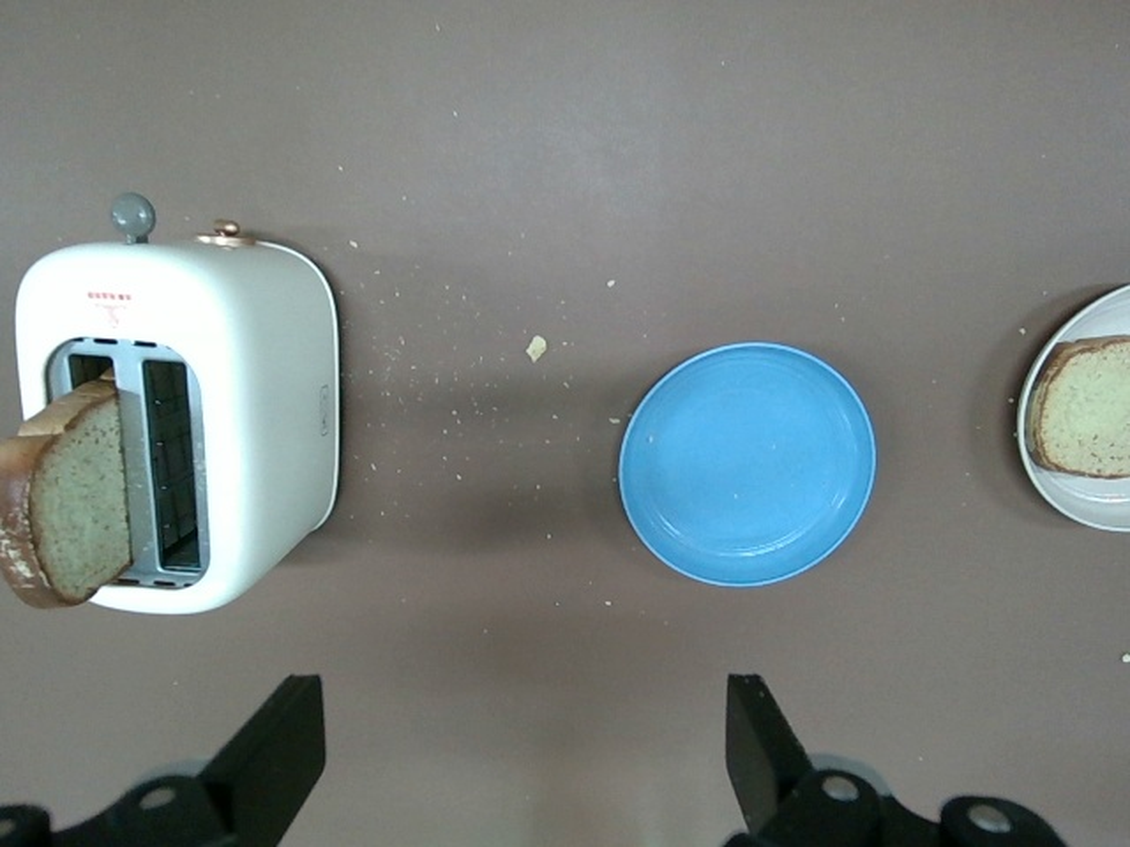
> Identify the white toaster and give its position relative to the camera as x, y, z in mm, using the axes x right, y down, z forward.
(-193, 1, 389)
